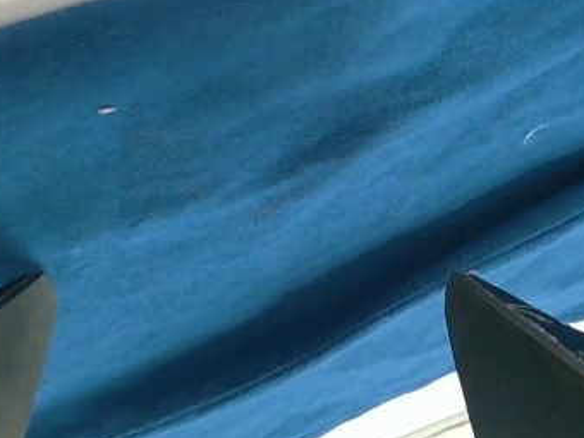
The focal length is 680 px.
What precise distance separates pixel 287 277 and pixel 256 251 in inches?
0.81

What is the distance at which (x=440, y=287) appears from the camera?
9.17 inches

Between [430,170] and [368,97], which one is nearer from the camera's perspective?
[368,97]

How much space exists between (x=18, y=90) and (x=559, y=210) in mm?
184

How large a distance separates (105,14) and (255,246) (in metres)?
0.084

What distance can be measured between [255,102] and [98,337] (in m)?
0.083

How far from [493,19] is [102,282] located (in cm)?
10.7

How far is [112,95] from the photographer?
118mm

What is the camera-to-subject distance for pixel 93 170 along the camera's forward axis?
131mm

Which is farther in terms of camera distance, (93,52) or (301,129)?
(301,129)

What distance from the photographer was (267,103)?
5.37 inches

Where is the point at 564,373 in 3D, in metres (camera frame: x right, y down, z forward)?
(0.038, 0.021, 0.095)

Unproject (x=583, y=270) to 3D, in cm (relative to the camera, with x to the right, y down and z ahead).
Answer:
(12.9, 2.3, 30.7)

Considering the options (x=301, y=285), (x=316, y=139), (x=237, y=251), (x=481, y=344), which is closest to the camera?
(x=481, y=344)

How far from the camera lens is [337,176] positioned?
167 millimetres

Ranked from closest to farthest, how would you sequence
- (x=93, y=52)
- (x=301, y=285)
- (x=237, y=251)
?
1. (x=93, y=52)
2. (x=237, y=251)
3. (x=301, y=285)

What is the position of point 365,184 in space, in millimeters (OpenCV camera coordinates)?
(19, -9, 176)

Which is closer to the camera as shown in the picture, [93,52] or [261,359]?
[93,52]

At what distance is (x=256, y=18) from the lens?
0.118 m

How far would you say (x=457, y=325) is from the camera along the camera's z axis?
144mm

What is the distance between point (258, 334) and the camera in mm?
213

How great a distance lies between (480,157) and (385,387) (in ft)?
0.527

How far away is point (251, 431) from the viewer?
11.34 inches
